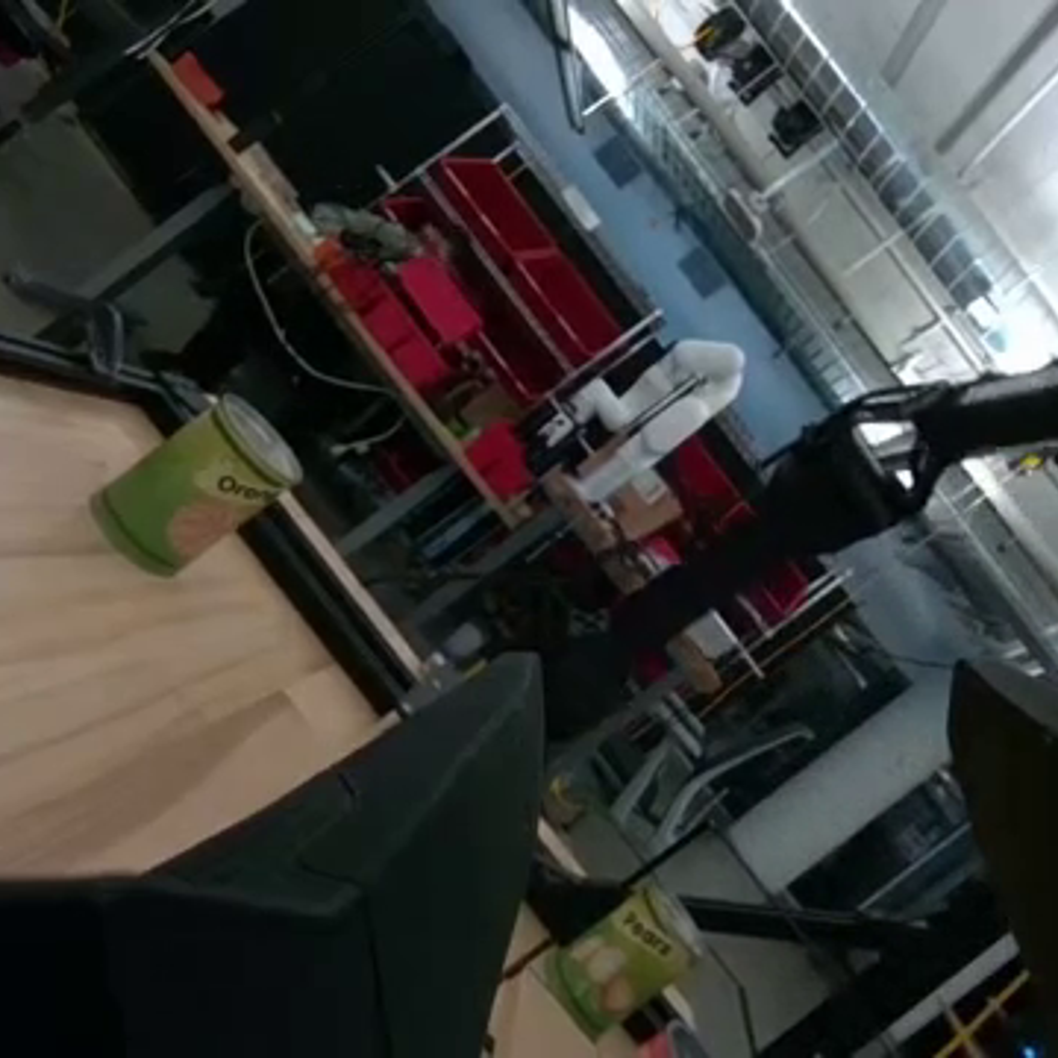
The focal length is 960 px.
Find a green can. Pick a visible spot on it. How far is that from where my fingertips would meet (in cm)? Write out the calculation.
Where the fingertips would meet: at (761, 704), depth ≈ 11.0 cm
Green can: at (218, 471), depth ≈ 56.6 cm
Forward = object depth - fingertip depth = 56.6 - 11.0 = 45.6 cm
Right of the fingertips ≈ -28.1 cm
Down from the fingertips ≈ -5.9 cm
Distance = sqrt(forward^2 + right^2 + down^2) = sqrt(45.6^2 + (-28.1)^2 + (-5.9)^2) = 53.9 cm
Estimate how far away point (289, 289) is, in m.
3.311
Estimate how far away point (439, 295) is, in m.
3.305
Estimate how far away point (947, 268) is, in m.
4.206
